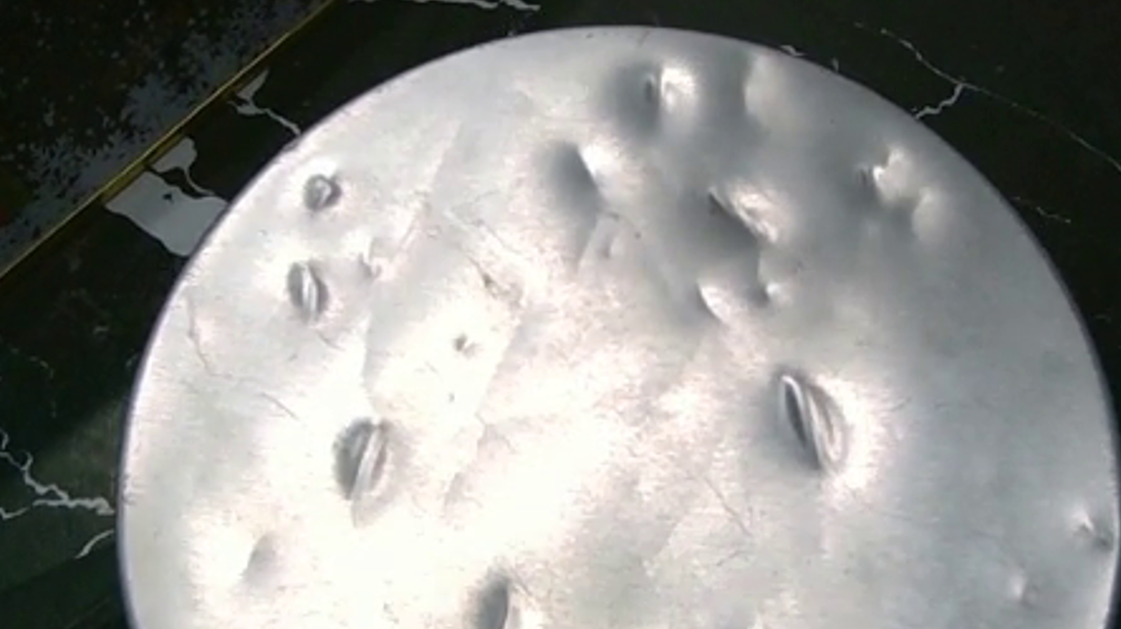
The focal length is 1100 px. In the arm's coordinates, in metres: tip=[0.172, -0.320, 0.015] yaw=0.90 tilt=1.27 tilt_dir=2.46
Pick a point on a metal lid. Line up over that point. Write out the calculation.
Metal lid: pixel (622, 450)
Going straight down, the gripper lands at: (619, 489)
Offset right in the picture ≈ -0.001 m
Offset up in the picture ≈ -0.015 m (measured parallel to the ground, though from here the point appears above the landing spot)
Picture right, in the arm's axes = (cos(yaw), sin(yaw)) = (cos(0.90), sin(0.90)) = (0.622, 0.783)
Picture up, in the arm's axes = (-sin(yaw), cos(yaw)) = (-0.783, 0.622)
Move = offset right × picture right + offset up × picture up = -0.001 × (0.622, 0.783) + (-0.015) × (-0.783, 0.622) = (0.011, -0.010) m
Goal = tip + move = (0.172, -0.320) + (0.011, -0.010) = (0.183, -0.330) m
Length of the move = √(0.011² + (-0.010)²) = 0.015 m
Lined up already (within 0.02 m)? 0.015 < 0.02, so yes
